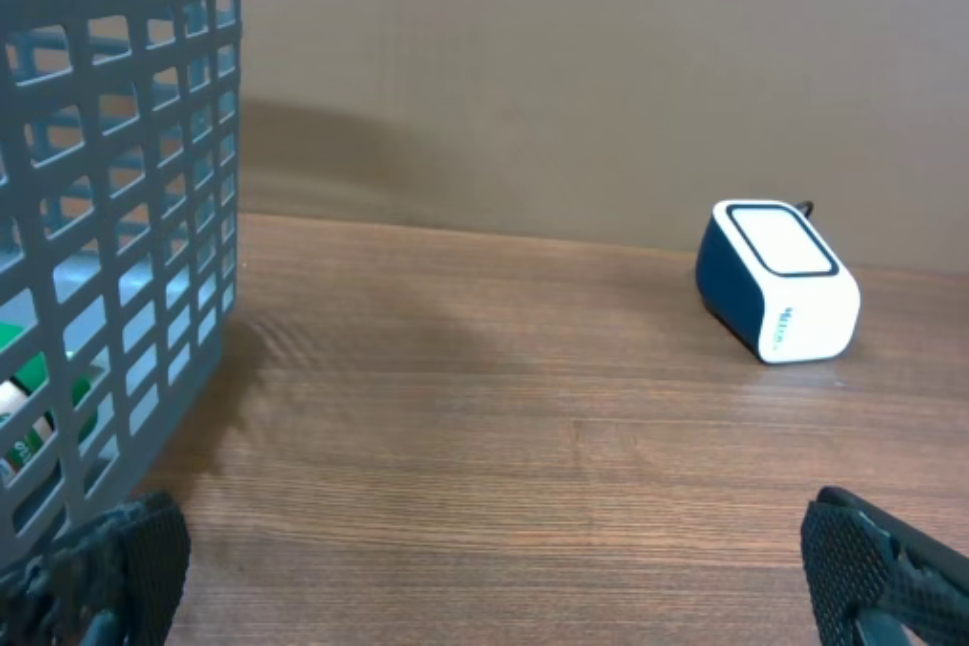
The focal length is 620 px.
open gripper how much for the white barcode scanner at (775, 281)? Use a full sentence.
The white barcode scanner at (775, 281) has a width of 9.9 cm.

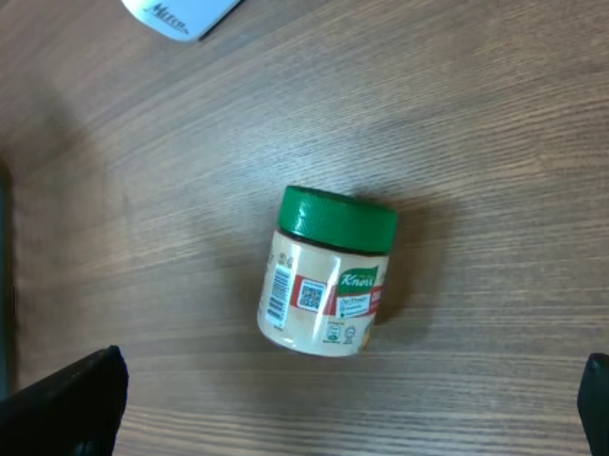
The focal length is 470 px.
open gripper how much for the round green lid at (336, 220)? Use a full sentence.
The round green lid at (336, 220) has a width of 2.5 cm.

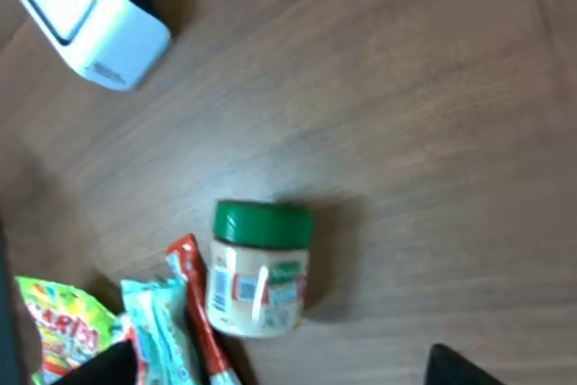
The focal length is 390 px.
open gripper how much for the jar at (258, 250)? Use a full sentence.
The jar at (258, 250) has a width of 6.2 cm.

